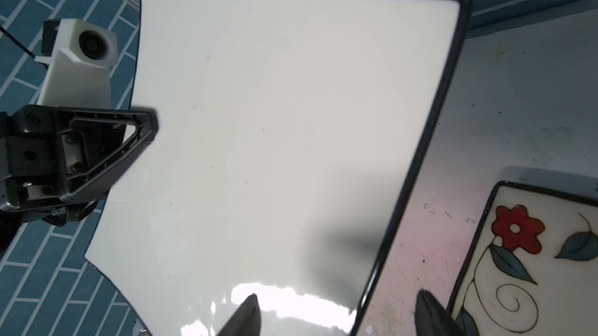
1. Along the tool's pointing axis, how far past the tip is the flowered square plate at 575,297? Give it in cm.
The fingertips would draw level with the flowered square plate at 575,297 after a forward move of 7.6 cm.
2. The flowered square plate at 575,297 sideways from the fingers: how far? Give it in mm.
The lateral move that lines the hand up with the flowered square plate at 575,297 is 191 mm right.
